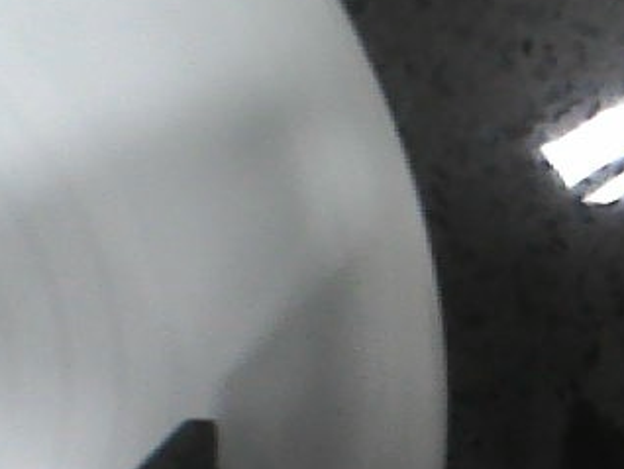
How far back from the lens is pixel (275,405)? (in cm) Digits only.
12.0

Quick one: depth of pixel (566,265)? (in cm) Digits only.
11.1

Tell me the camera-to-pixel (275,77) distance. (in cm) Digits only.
11.1

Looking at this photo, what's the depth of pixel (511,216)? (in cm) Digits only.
11.1

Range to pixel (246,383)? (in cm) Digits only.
12.0

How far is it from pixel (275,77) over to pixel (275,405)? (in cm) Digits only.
4.0

